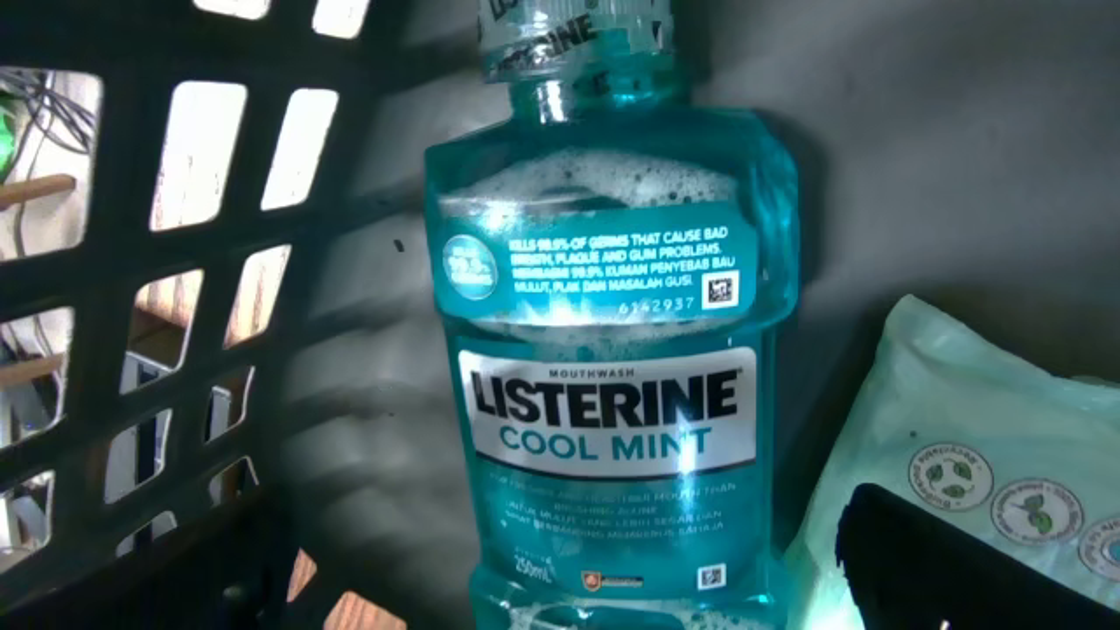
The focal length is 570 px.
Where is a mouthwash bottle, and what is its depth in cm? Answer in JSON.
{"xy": [613, 209], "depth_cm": 8.7}
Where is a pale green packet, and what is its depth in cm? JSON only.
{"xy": [982, 436], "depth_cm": 11.3}
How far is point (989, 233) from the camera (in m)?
0.113
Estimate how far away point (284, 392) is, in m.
0.153
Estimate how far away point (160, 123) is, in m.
0.079
